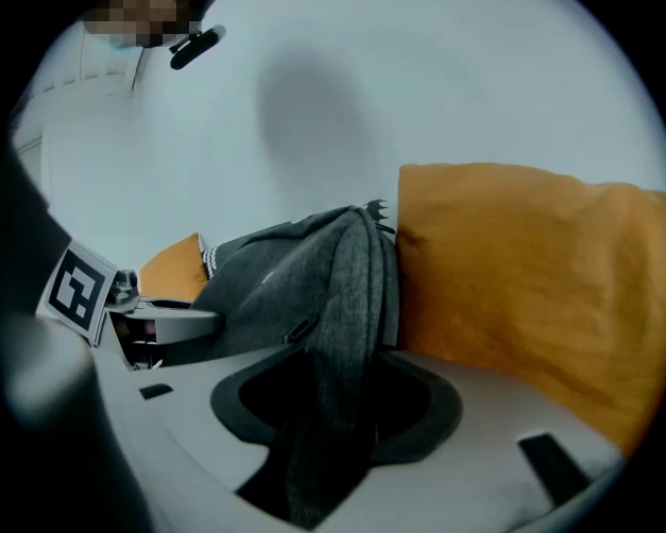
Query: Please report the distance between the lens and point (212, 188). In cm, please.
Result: It's about 46.4 cm away.
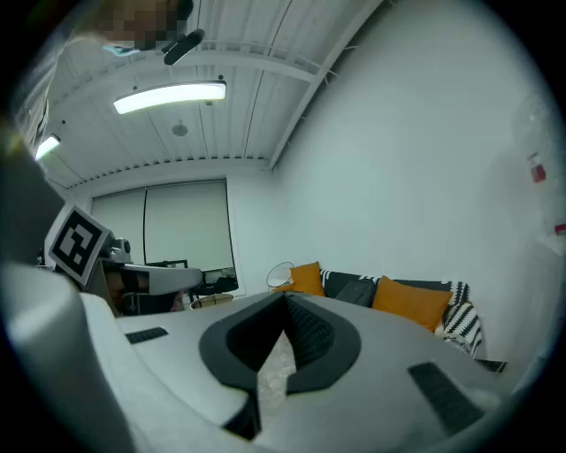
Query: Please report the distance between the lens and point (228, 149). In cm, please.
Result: It's about 218.3 cm away.
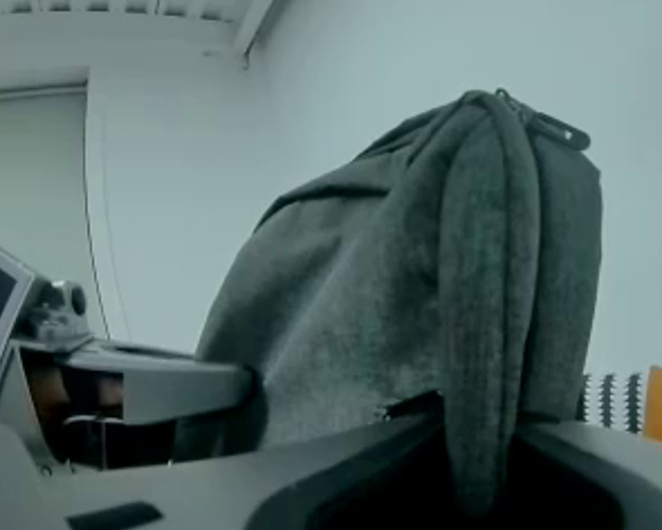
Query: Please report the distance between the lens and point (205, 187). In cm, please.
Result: It's about 201.6 cm away.
